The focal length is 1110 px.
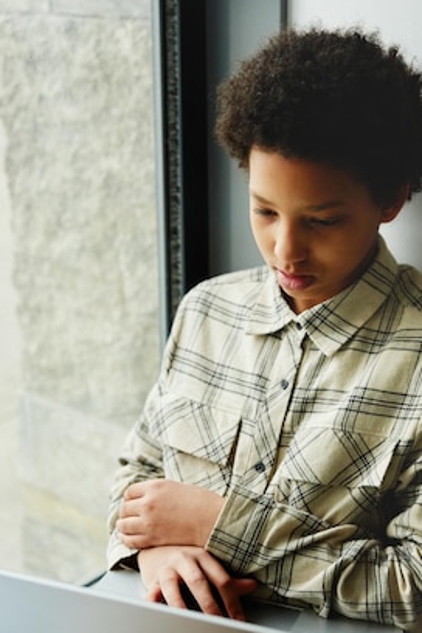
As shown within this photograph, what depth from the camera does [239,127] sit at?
130 cm

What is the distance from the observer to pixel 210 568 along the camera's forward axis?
1.26m

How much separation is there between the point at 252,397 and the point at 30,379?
2.11ft

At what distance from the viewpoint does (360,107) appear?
1.26 m

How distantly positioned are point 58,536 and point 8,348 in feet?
1.34

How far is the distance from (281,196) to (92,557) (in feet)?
3.33

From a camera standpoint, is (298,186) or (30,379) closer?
(298,186)

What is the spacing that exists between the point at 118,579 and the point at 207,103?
2.31 feet

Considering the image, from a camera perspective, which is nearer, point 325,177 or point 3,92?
point 325,177

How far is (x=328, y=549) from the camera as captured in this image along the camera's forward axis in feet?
4.09

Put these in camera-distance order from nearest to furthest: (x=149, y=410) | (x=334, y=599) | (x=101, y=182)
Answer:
(x=334, y=599) → (x=149, y=410) → (x=101, y=182)

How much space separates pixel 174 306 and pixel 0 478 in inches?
17.1

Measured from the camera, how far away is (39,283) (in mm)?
1855

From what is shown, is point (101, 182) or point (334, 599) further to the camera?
point (101, 182)

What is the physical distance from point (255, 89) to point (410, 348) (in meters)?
0.35

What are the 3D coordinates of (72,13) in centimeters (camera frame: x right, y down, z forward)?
(-21, -46, 170)

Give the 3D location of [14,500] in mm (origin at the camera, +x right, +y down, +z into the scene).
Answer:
(-337, 316, 1929)

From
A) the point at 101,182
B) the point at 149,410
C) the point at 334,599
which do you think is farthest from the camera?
the point at 101,182

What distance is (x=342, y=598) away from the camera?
1.22 m

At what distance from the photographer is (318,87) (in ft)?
4.11

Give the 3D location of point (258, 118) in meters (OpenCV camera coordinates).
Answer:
(0.05, -0.23, 1.27)

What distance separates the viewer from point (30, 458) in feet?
6.39

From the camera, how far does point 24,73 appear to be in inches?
66.2
